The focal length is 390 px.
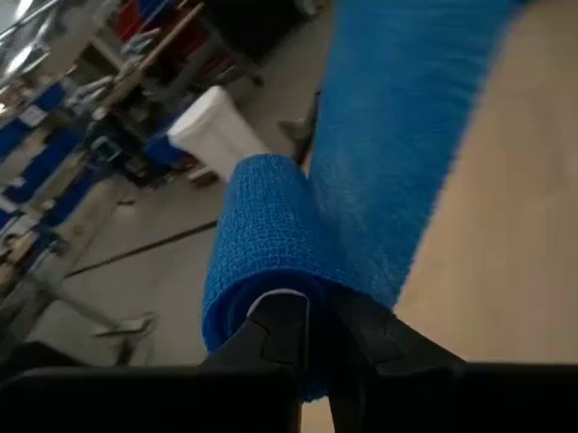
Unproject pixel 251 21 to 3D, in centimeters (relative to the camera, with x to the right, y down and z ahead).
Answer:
(-41.4, -211.8, 420.9)

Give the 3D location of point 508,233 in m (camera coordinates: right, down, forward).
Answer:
(0.182, 0.015, 0.327)

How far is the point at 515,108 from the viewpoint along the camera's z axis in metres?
0.416

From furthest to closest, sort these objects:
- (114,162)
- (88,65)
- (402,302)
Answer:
(88,65), (114,162), (402,302)

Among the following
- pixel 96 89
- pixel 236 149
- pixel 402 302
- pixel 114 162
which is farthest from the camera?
pixel 114 162

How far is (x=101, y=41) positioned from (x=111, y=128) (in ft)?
5.583

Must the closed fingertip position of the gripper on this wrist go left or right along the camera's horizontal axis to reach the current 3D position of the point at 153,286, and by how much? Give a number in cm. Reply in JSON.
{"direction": "left", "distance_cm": 93.5}

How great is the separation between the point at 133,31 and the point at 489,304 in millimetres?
5012

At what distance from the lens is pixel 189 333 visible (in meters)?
1.973

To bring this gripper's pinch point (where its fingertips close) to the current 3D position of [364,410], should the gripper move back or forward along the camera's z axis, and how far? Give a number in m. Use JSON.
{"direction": "back", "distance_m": 0.044}

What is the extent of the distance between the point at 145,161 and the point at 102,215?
1.195 metres

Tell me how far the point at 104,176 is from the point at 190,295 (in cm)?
286.1

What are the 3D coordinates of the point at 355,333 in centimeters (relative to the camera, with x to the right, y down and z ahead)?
(1.2, 2.1, 6.9)

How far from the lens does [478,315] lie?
0.299m

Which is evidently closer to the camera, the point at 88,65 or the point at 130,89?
the point at 130,89

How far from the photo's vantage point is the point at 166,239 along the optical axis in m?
3.005

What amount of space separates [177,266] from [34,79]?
351.4 centimetres

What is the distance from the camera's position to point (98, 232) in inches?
178.71

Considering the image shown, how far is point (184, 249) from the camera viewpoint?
267.1 centimetres

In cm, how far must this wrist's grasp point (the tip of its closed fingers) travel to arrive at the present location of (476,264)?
26.6

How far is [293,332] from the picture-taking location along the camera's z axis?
68 millimetres

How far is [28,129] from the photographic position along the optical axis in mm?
4377

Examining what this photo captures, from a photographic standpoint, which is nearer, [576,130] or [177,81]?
[576,130]

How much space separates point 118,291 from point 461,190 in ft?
10.015

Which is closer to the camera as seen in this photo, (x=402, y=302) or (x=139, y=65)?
(x=402, y=302)

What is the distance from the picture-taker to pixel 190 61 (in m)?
3.583

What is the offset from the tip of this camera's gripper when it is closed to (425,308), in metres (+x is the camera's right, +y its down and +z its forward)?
(0.109, 0.058, 0.222)
